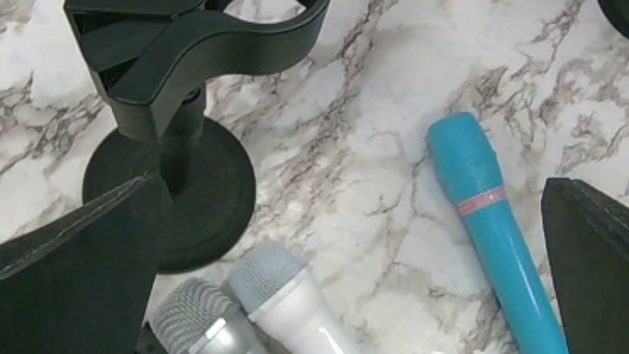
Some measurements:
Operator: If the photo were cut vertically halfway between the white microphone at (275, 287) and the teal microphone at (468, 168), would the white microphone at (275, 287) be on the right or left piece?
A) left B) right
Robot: A
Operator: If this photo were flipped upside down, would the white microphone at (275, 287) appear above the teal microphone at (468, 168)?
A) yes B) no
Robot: A
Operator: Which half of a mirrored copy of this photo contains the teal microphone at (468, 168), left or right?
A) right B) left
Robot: B
